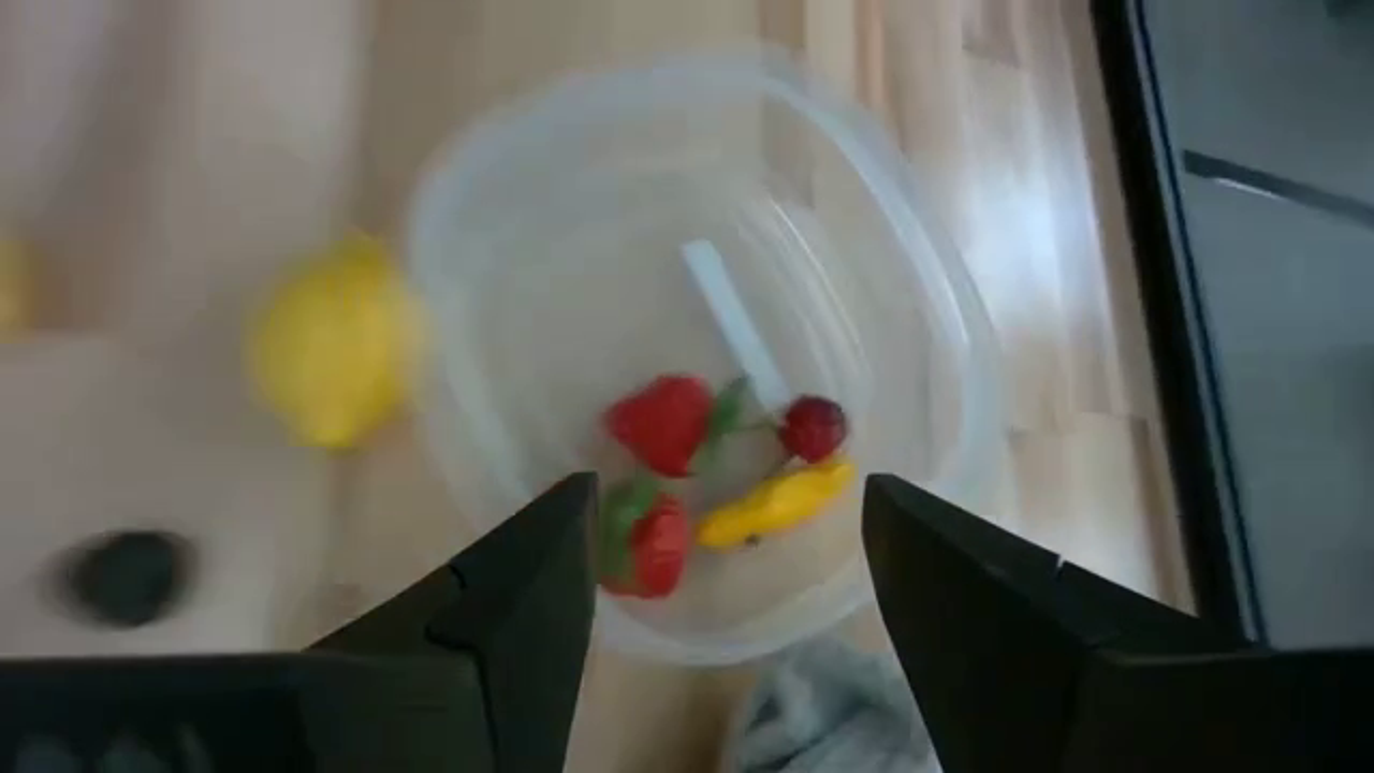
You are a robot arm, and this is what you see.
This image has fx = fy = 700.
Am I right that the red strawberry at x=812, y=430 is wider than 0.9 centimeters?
Yes.
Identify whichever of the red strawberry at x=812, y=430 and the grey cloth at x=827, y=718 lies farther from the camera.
The red strawberry.
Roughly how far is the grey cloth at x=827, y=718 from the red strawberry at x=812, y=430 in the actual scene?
Roughly 8.6 centimeters.
